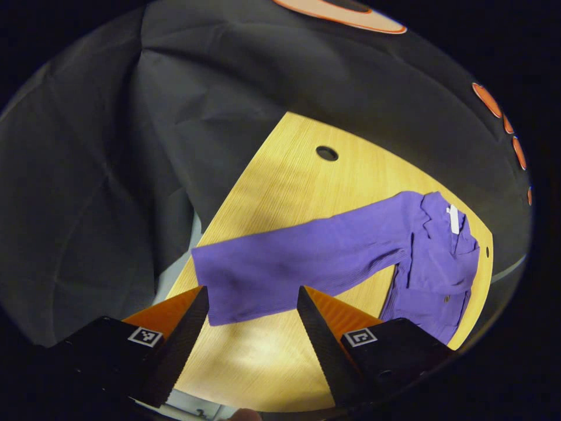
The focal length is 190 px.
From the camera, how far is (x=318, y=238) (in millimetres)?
276

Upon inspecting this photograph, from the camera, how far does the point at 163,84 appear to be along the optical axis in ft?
1.136

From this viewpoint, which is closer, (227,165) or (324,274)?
(324,274)

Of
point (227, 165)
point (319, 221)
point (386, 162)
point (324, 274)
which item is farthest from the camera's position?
point (227, 165)

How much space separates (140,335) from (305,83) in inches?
21.68

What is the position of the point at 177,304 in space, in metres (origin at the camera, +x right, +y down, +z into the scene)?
(-0.066, 0.073, 0.097)

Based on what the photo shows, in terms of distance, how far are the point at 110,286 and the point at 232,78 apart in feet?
2.607

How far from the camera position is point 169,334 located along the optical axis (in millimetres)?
62

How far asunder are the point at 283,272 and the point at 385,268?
0.195 m

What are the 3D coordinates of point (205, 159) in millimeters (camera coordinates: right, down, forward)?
(-248, -199, 573)

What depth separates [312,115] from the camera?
18.57 inches

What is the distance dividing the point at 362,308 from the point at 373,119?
0.484 metres

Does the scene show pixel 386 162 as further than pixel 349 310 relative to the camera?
Yes

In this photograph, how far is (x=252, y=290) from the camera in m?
0.215

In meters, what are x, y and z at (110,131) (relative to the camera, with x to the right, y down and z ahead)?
(-0.474, -0.270, 0.320)

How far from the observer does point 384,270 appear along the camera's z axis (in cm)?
28.1

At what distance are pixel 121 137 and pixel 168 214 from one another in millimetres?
405

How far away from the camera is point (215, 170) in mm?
614

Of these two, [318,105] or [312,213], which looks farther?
[318,105]

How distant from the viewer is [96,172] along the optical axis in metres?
0.292

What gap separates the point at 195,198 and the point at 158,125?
0.374 meters

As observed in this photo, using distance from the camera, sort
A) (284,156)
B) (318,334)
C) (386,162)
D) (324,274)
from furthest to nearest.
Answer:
(386,162), (284,156), (324,274), (318,334)

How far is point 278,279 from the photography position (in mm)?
231
